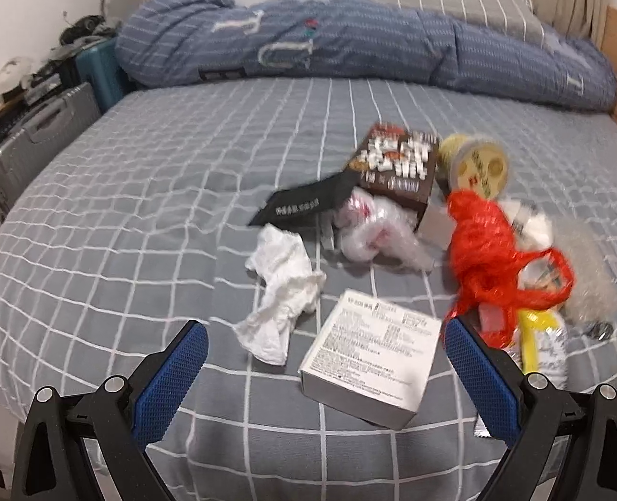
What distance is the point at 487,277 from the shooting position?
0.618 ft

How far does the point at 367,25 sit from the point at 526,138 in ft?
1.577

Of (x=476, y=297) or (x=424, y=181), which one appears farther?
(x=424, y=181)

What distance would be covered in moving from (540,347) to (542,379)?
0.155 m

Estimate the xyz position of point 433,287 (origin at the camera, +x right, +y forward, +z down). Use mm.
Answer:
(110, 241, 33)

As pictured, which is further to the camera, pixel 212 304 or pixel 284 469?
pixel 212 304

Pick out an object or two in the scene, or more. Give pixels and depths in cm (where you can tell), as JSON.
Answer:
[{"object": "round yellow-lidded tub", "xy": [476, 166], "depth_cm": 27.2}, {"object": "red plastic bag", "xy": [490, 255], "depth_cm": 18.7}, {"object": "grey checked bed", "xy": [114, 226], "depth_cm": 30.6}, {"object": "brown snack box", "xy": [397, 168], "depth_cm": 28.1}, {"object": "white carton", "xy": [370, 351], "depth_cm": 16.2}, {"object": "checked pillow", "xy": [451, 2]}]

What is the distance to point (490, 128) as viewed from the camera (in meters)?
0.497

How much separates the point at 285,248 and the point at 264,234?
1.06 inches

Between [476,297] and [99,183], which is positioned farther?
[99,183]

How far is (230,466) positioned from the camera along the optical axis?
15.2cm

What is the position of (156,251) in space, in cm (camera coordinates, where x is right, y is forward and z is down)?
(-16.0, 27.7, 0.2)

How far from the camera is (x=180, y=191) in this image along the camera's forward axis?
347mm

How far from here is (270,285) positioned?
216 millimetres

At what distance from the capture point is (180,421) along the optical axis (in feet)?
0.550

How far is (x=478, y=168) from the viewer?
0.895ft

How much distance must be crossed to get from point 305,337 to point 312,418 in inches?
2.45

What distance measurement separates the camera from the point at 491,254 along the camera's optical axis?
186mm
